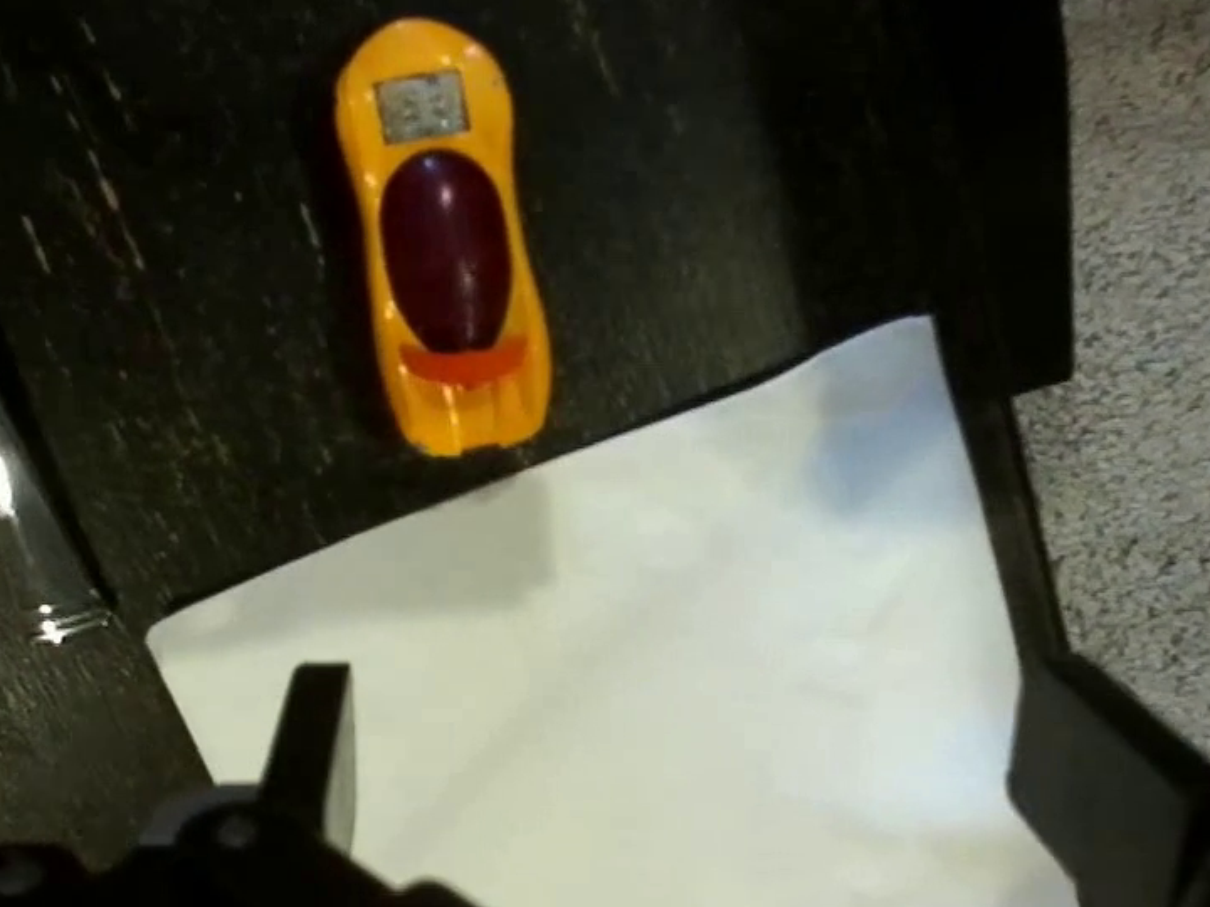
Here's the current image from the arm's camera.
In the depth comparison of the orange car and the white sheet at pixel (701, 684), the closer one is the orange car.
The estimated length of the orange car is 7 cm.
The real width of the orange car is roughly 3 cm.
